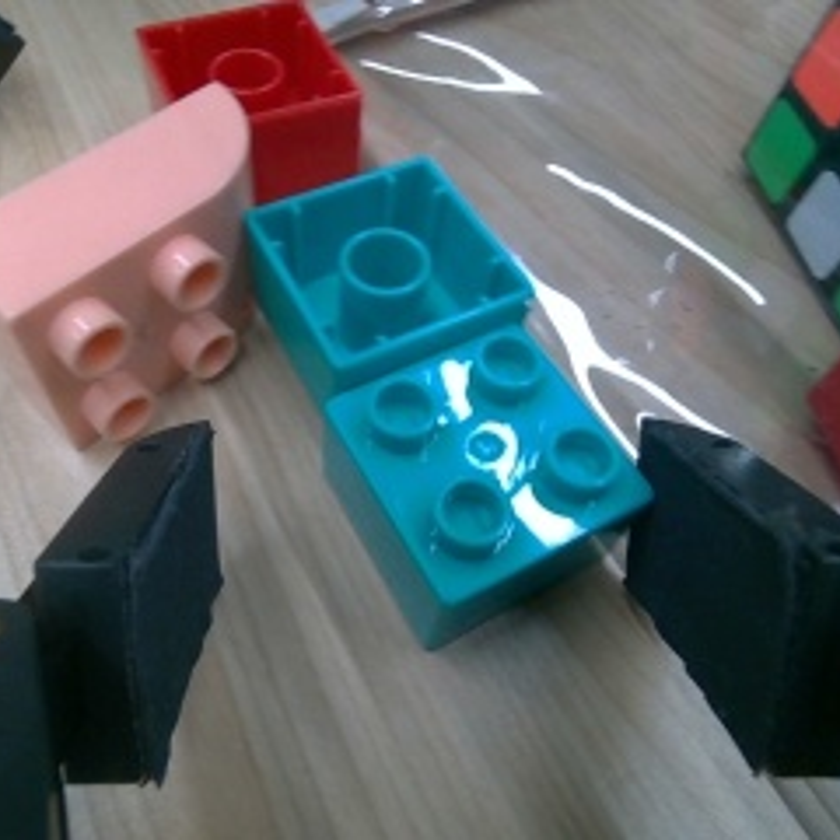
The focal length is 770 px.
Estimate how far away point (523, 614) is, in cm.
10.6
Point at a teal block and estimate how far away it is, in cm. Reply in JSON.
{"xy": [477, 481], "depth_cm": 9.0}
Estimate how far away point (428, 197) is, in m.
0.119
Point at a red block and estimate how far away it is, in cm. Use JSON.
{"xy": [253, 82], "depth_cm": 13.6}
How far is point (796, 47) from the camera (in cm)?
17.8
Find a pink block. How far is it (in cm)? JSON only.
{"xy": [106, 278], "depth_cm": 9.5}
